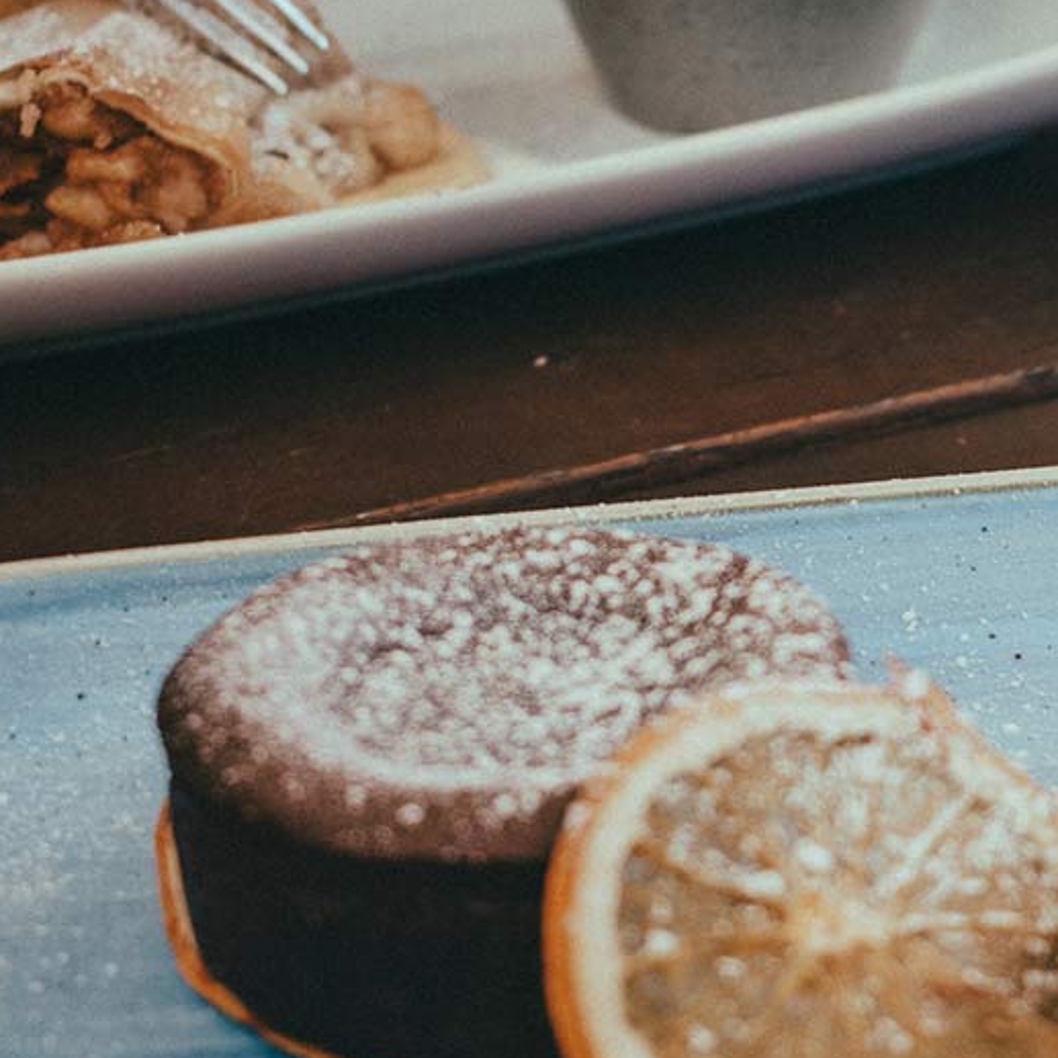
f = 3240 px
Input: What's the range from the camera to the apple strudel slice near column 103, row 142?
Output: About 46.7 cm
